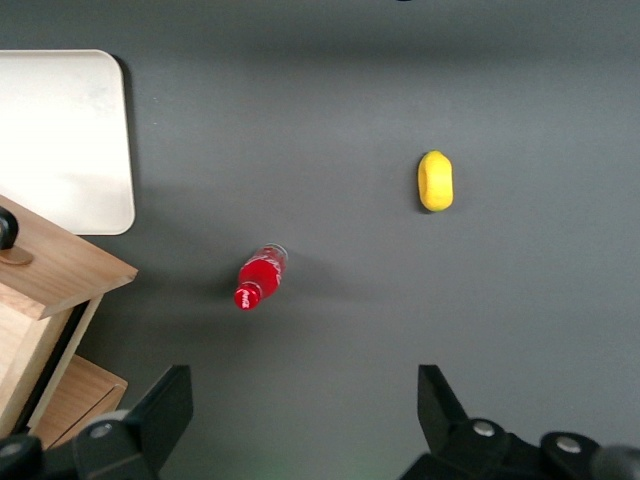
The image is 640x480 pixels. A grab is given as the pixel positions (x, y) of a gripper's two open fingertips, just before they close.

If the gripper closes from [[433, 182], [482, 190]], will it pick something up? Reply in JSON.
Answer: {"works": false, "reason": "finger_hits_object"}

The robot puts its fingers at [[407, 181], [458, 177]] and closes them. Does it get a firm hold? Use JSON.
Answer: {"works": true}

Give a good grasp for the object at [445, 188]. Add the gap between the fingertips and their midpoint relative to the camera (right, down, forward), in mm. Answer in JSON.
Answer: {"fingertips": [[412, 182], [453, 179]], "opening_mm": 60, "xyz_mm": [158, -87, 562]}

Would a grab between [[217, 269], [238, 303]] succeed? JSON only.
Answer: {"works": false, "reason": "slips"}

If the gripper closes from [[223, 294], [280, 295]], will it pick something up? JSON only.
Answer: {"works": true}

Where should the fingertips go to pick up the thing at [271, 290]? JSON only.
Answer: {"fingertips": [[221, 285], [282, 289]]}

